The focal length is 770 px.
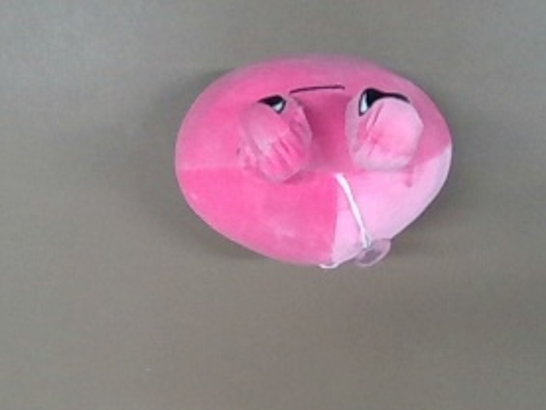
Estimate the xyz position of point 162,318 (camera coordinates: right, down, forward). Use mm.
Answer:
(-93, 95, 635)

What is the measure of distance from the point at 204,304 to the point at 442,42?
284 millimetres

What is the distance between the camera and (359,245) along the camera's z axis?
1.663ft

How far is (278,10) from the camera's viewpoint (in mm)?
602

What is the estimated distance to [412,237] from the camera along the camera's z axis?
2.064 feet

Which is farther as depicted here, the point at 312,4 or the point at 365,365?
the point at 365,365

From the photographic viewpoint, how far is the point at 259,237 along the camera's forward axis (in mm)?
523

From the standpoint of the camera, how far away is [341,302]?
63.6 centimetres

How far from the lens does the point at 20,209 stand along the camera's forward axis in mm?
620

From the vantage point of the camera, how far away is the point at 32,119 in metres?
0.61

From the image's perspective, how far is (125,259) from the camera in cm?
62.8

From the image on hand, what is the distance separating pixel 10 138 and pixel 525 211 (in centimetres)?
42.0

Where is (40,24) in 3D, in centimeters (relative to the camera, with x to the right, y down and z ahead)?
(-18.5, -14.3, 59.9)

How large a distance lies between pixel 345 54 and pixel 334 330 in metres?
0.23

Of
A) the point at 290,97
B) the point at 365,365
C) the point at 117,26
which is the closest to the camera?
the point at 290,97

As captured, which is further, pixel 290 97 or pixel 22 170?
pixel 22 170

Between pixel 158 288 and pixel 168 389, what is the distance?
0.291 ft
